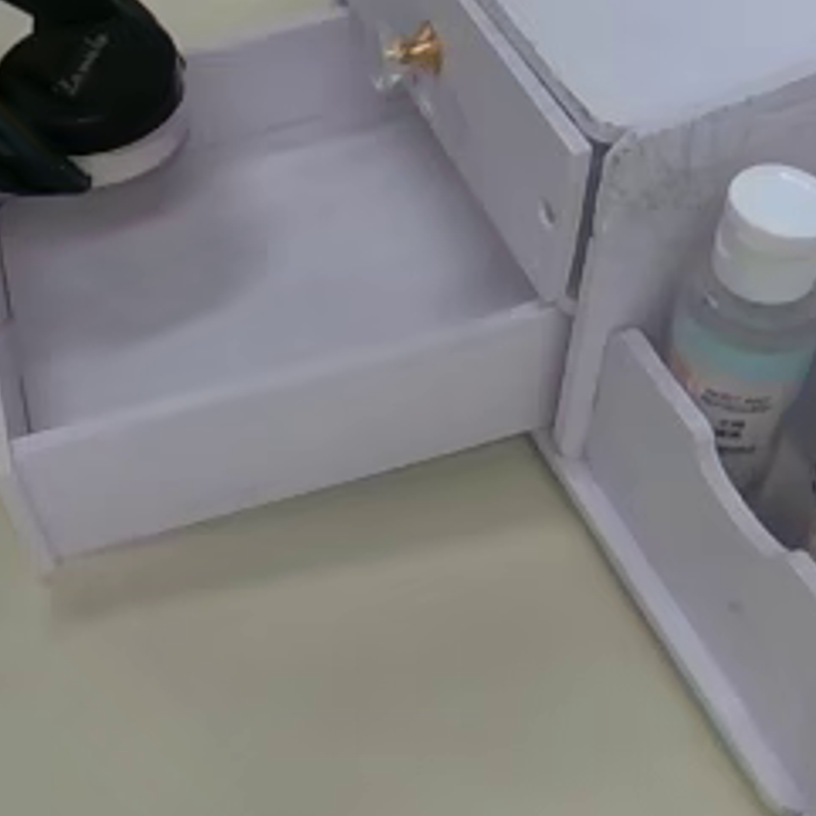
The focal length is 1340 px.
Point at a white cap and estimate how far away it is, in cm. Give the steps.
Position in the image: (783, 211)
Edges: (756, 304), (793, 170)
Apparent size = sqrt((793 - 756)^2 + (304 - 170)^2) = 139 px
True size ≈ 2.8 cm
Distance = focal length * true size / apparent size = 1340 * 2.8 / 139 = 27.0 cm
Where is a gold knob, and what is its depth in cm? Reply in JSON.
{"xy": [421, 52], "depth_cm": 34.1}
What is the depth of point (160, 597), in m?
0.339
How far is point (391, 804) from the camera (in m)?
0.302
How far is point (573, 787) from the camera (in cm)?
30.4
